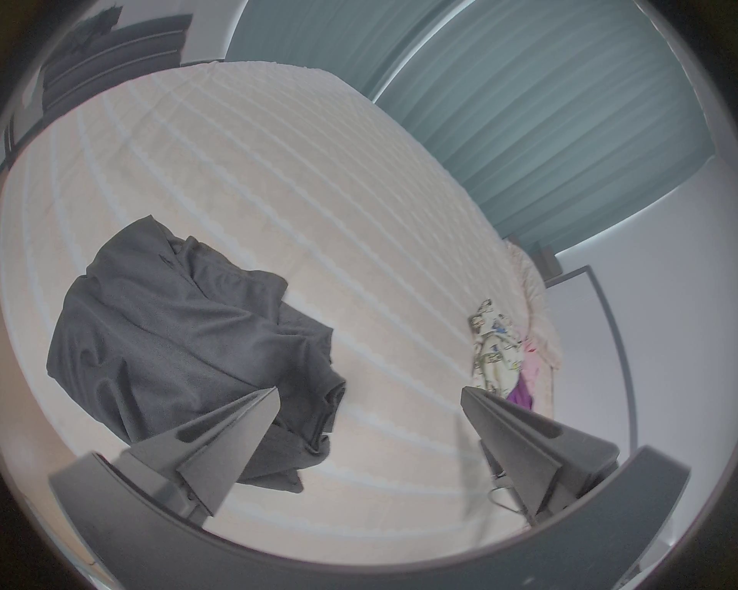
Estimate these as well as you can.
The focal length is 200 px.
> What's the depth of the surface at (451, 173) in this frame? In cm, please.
124.3
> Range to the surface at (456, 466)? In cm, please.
28.1
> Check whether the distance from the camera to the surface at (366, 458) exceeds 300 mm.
Nope
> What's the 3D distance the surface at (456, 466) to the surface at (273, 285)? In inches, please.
17.0
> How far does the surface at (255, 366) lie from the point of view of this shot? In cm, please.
17.2
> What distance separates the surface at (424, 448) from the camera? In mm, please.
264
